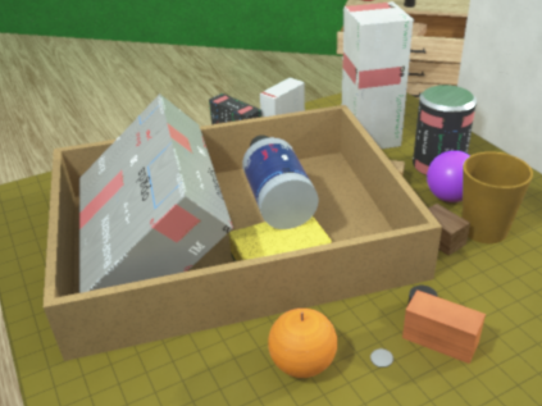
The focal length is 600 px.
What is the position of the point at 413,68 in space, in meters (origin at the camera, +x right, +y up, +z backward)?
(0.601, 0.568, -2.552)

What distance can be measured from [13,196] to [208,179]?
34.9 centimetres

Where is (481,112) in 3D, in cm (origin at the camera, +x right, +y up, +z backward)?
(41.2, 17.9, -117.5)

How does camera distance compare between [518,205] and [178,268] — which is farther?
[518,205]

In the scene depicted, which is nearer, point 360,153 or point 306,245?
point 306,245

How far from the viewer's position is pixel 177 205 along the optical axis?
56.7 centimetres

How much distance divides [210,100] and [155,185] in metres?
0.318

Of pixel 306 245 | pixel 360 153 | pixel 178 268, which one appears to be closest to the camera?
pixel 178 268

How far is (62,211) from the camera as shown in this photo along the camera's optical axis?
0.707m

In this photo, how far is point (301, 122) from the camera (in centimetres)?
85.4

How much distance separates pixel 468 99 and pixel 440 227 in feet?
0.793

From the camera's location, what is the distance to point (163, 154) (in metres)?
0.644

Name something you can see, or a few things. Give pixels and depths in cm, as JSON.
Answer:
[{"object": "block", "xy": [442, 325], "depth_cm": 56.5}, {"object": "ball", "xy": [447, 176], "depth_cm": 74.9}, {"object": "box", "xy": [149, 203], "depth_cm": 60.6}]

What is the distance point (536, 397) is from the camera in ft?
1.760

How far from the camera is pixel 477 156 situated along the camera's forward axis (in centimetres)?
71.6

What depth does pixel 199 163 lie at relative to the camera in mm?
665

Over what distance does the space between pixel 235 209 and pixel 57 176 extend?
0.221 meters

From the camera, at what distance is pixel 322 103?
3.417 ft
